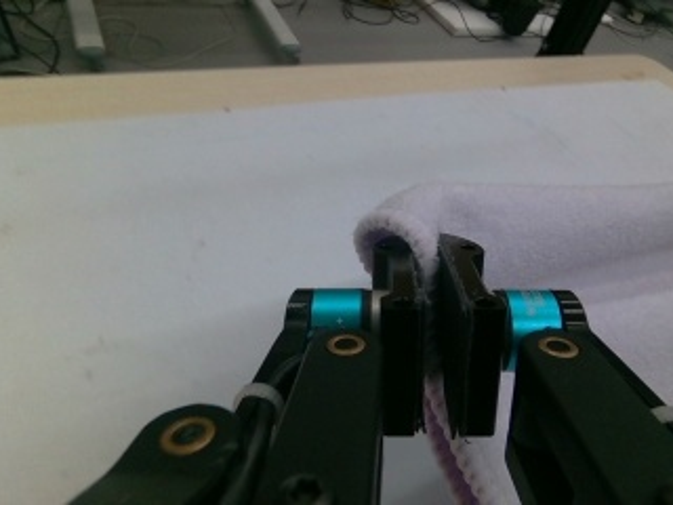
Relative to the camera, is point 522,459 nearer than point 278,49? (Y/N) Y.
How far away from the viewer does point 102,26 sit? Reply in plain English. Depth: 150.3 cm.
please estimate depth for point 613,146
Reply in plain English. Depth: 30.2 cm.
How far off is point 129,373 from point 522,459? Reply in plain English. About 12.8 cm, straight-line.
